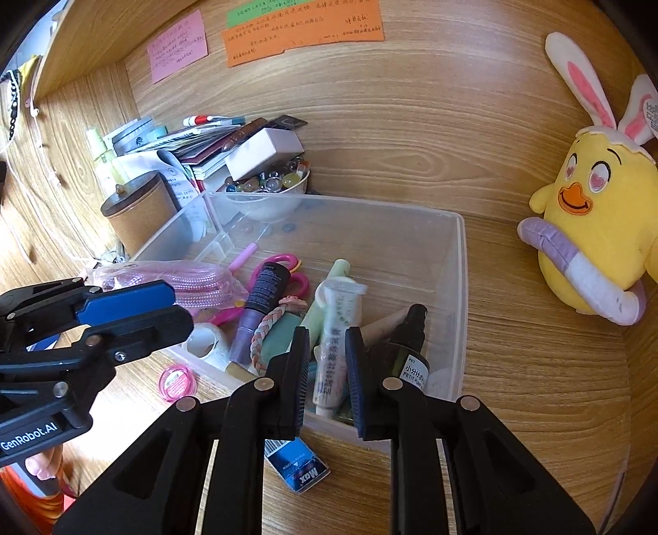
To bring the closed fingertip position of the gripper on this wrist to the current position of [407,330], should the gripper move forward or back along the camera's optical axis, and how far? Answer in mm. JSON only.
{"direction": "forward", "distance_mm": 28}

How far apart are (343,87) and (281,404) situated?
303 mm

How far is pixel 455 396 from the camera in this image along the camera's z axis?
0.276 feet

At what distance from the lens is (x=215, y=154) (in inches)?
10.61

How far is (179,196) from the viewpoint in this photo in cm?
28.9

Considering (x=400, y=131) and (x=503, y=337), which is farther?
(x=400, y=131)

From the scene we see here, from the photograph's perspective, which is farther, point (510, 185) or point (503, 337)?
point (510, 185)

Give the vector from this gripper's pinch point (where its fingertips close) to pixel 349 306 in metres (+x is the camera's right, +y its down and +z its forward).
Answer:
(0.014, -0.017, 0.024)

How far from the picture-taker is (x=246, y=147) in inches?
10.04

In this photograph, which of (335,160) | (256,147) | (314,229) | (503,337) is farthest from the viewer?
(335,160)

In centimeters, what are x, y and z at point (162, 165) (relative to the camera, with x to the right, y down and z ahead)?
(-19.1, -12.8, 23.8)

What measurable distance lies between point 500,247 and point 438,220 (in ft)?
0.435

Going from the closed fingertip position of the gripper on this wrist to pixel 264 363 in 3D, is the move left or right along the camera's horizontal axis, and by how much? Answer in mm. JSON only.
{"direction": "left", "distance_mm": 42}

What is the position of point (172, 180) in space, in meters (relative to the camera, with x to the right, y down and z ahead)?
(-0.193, -0.119, 0.269)

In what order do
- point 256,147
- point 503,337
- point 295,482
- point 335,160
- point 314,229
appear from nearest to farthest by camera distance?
point 295,482 → point 503,337 → point 314,229 → point 256,147 → point 335,160

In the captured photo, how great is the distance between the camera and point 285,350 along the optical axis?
0.573 ft

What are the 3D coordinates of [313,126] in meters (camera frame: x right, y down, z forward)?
(-0.012, -0.184, 0.282)

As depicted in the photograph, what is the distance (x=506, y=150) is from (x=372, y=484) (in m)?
0.334

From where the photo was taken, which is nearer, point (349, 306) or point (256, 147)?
point (349, 306)

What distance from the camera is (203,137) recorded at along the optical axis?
0.786 feet

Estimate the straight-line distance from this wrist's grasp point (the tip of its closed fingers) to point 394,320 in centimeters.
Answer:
6.3

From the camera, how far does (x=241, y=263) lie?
25.9 cm

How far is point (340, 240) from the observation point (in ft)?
0.750

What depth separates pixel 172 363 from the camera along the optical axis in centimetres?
19.2

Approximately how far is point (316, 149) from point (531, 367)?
335 mm

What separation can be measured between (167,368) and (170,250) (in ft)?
0.375

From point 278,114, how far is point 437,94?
7.81 inches
